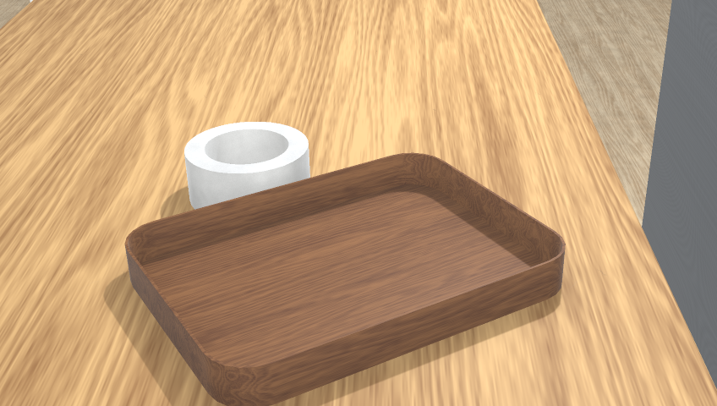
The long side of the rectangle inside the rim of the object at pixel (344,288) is 29.0 centimeters.
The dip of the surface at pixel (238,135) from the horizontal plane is 90 deg.
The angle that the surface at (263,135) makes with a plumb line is 0 deg.
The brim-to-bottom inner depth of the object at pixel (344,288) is 3.1 centimeters.
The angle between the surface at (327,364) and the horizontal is 90 deg.
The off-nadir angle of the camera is 62 deg.
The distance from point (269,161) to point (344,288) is 15.4 centimeters.
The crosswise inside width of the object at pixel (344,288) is 21.6 centimeters.
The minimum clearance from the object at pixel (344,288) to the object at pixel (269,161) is 0.5 centimeters.
